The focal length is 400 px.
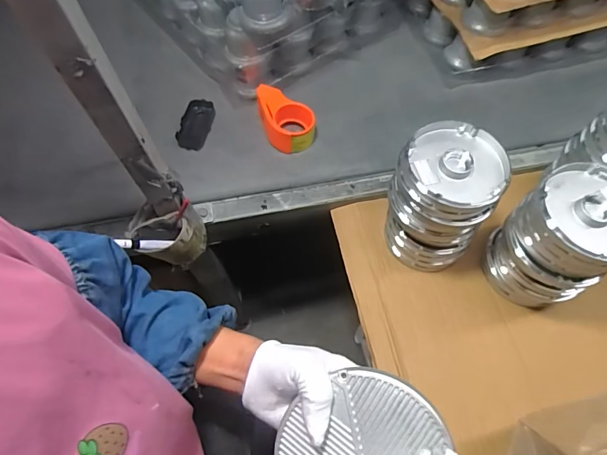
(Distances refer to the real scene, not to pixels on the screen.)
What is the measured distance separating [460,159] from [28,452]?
537 millimetres

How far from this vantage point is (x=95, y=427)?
0.827 feet

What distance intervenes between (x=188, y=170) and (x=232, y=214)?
0.13 m

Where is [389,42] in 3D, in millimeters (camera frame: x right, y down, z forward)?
(198, -427, 935)

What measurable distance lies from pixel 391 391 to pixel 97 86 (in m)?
0.41

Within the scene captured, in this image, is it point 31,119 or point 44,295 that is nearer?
point 44,295

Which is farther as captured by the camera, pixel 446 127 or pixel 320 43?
pixel 320 43

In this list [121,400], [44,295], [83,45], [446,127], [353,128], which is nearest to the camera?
[44,295]

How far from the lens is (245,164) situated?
0.78 meters

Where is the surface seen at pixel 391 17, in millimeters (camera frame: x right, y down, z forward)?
(202, -479, 925)

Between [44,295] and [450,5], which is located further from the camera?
[450,5]

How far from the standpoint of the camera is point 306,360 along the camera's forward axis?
33.6cm

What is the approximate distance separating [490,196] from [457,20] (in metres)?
0.50

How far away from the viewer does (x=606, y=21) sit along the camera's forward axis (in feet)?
2.80

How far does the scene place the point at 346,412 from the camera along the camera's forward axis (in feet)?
1.06

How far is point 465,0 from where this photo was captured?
2.730ft

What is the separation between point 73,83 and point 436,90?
2.343 ft

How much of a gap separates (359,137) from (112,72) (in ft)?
1.66

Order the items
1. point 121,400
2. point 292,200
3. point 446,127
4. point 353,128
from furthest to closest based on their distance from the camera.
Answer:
point 353,128, point 292,200, point 446,127, point 121,400

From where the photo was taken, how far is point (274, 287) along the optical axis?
1.40 meters

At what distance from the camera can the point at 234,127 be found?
82.1 centimetres

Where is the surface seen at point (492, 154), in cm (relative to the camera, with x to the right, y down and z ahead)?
(26.3, -10.2, 56.3)

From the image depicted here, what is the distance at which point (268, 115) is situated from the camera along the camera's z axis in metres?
0.77
